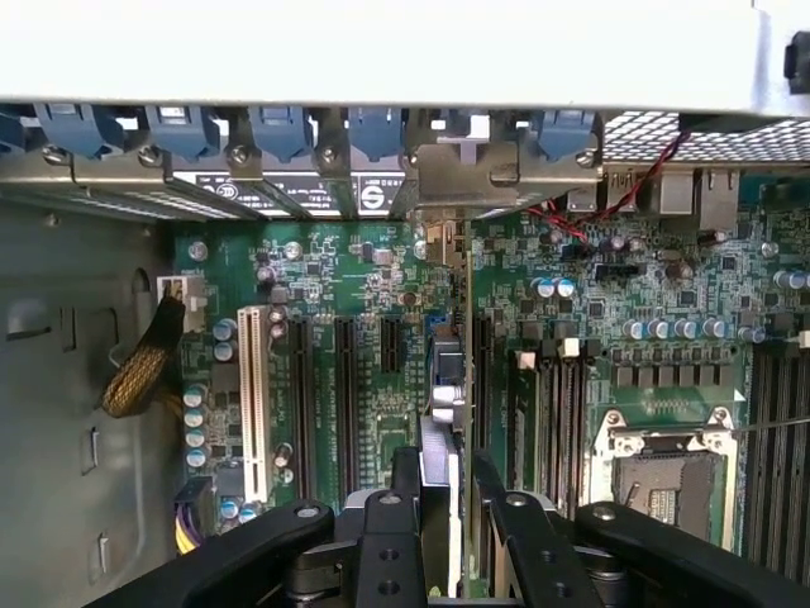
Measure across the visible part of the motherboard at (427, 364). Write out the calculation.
True span ≈ 28.7 cm
Edges: (182, 364), (780, 364)
Span in the image = 780 − 182 = 598 px
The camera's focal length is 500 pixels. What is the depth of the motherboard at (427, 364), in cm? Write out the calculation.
Distance = focal length × true span / span in the image = 500 × 28.7 / 598 = 24.0 cm
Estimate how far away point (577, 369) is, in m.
0.233
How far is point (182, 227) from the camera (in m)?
0.221
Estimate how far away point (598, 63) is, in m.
0.076
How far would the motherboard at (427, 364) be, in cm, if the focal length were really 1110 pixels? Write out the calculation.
Distance = focal length × true span / span in the image = 1110 × 28.7 / 598 = 53.3 cm
